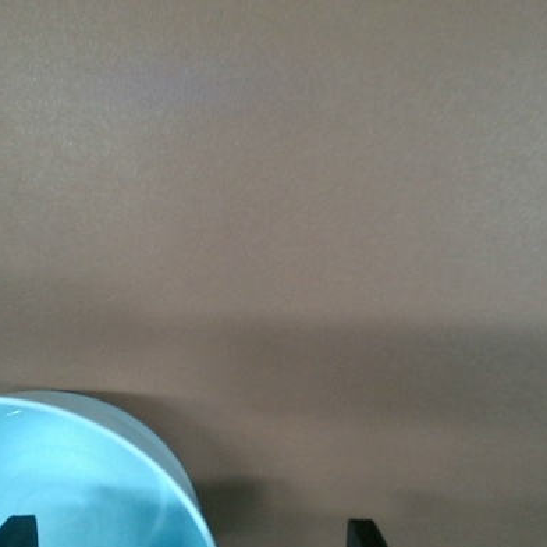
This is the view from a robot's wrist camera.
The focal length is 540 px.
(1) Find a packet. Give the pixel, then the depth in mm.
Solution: can't see any packet
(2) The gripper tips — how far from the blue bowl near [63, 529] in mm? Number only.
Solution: 53
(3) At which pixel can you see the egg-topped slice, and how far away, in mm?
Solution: egg-topped slice not found
